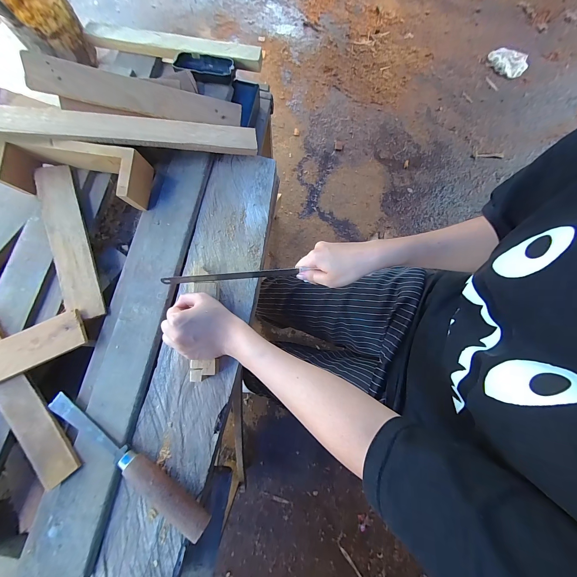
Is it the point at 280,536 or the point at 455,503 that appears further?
the point at 280,536

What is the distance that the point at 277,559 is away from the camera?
2.854 ft

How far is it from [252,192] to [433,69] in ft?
5.787

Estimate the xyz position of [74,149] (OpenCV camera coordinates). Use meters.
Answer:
(-0.325, -0.211, 0.390)

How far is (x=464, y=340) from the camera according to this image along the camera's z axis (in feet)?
0.924

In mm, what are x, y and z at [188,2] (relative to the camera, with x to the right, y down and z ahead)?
(-596, -1706, 1530)

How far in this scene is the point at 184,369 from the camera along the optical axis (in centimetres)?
38.4

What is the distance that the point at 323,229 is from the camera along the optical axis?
1.185m

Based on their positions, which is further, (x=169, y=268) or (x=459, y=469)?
(x=169, y=268)

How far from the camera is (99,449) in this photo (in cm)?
34.3

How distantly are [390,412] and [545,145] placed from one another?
189.9 cm

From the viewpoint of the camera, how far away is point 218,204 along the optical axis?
44.9 centimetres

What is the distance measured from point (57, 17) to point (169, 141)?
13.32 inches

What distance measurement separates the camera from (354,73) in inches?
57.10

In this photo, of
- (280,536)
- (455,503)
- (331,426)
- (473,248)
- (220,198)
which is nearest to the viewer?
(455,503)

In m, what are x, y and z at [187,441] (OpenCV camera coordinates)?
(-0.143, 0.217, 0.364)

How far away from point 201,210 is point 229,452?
910mm

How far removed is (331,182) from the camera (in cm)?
125.3

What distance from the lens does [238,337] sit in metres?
0.330

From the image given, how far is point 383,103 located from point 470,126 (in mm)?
482

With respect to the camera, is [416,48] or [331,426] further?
[416,48]

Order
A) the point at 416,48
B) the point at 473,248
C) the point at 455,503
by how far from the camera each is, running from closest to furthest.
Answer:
the point at 455,503
the point at 473,248
the point at 416,48

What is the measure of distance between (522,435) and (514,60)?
2.324m
